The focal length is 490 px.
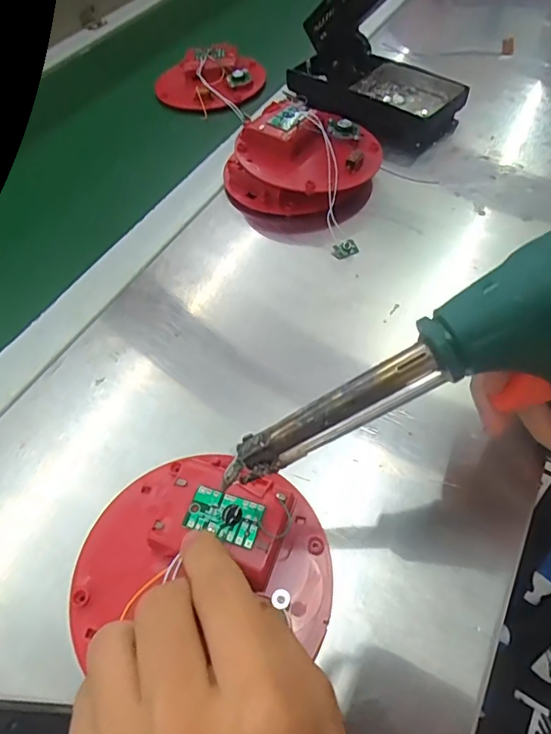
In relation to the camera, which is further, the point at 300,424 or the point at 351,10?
the point at 351,10

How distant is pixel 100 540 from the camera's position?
248 mm

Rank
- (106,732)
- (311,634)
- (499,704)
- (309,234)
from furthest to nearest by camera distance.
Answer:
(309,234)
(499,704)
(311,634)
(106,732)

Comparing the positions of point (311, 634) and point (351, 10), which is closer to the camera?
point (311, 634)

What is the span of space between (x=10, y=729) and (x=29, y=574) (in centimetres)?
6.6

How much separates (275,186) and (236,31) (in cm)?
85.1

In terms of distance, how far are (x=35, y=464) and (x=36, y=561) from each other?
5.8cm

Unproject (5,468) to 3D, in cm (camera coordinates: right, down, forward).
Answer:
(-15.7, 5.9, 28.5)

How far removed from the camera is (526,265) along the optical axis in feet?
0.56

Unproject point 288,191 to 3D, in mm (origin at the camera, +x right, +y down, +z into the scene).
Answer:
(11, -140, 390)

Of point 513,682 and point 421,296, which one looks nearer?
point 513,682

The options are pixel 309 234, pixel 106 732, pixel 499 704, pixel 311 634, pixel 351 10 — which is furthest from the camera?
pixel 351 10

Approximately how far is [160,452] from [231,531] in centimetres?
7.6

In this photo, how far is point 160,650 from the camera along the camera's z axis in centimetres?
15.7

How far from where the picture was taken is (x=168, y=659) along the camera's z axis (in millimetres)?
153

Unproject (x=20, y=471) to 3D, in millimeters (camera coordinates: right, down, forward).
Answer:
(-148, 60, 283)

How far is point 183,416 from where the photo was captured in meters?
0.29

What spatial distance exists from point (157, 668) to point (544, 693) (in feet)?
0.93

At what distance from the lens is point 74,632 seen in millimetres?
224

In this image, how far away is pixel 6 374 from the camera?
323mm

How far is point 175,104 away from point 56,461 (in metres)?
0.44

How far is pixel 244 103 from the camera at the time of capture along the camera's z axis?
537 millimetres

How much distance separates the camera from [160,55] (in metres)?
1.09
